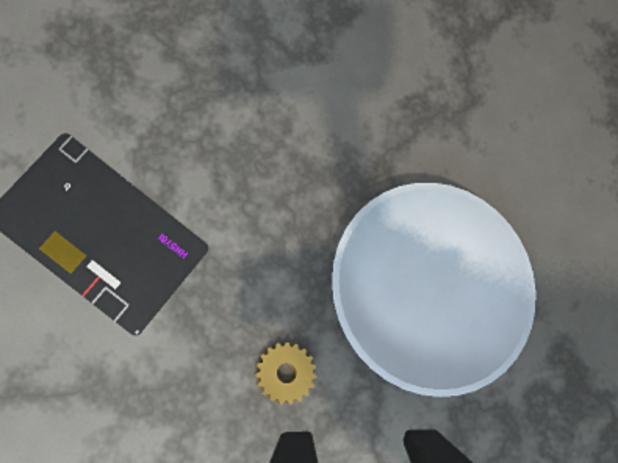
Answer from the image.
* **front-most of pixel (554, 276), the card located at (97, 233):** the card located at (97, 233)
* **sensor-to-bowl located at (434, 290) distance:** 24 cm
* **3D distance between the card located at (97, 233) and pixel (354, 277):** 12 cm
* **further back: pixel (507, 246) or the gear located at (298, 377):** pixel (507, 246)
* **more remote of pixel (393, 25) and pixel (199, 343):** pixel (393, 25)
